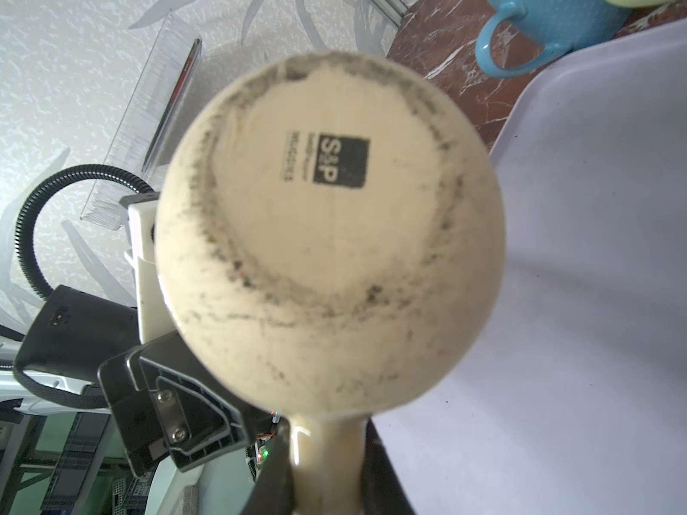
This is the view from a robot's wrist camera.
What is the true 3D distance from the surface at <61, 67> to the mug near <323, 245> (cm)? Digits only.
72.7
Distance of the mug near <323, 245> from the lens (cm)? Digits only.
5.2
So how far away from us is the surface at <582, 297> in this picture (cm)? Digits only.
19.9
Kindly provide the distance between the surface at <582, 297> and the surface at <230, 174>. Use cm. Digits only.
23.1
